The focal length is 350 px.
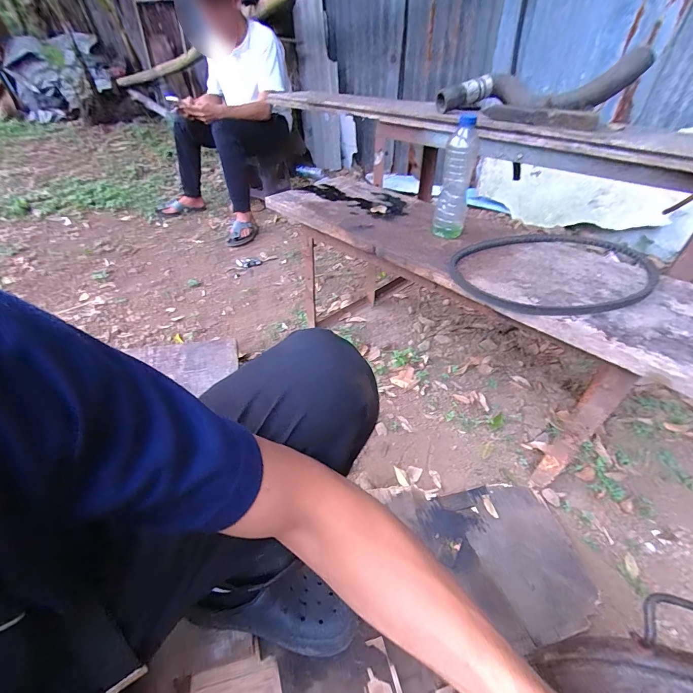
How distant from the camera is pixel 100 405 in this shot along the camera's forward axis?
165 mm

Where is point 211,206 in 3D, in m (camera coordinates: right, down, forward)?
(-0.786, -0.819, 2.042)

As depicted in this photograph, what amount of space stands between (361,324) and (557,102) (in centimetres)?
78.1

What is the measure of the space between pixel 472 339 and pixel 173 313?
1058 mm

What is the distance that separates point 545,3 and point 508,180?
0.662 meters

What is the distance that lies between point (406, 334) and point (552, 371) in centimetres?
46.6

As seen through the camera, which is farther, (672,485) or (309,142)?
(309,142)

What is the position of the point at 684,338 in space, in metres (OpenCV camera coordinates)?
(0.496, -0.012, 0.514)

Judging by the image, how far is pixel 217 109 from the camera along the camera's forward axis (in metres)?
1.487

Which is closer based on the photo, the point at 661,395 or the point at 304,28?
the point at 661,395

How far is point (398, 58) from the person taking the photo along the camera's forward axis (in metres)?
1.995

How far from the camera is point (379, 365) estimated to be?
1.074m

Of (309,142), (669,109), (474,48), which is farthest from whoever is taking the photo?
(309,142)

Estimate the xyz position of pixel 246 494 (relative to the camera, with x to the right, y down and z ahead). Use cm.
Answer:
(-6.3, 9.3, 21.9)

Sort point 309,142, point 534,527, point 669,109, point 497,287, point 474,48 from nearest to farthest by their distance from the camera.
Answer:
point 497,287
point 534,527
point 669,109
point 474,48
point 309,142

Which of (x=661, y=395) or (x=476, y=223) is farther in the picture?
(x=661, y=395)

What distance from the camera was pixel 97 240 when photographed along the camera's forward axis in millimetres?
1572

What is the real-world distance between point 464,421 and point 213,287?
1.075 metres

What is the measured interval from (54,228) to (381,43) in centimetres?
199.6

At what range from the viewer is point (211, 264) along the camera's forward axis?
5.104 feet

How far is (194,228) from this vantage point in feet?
5.841

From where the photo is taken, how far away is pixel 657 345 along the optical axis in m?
0.508

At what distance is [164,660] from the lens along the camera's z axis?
504 millimetres
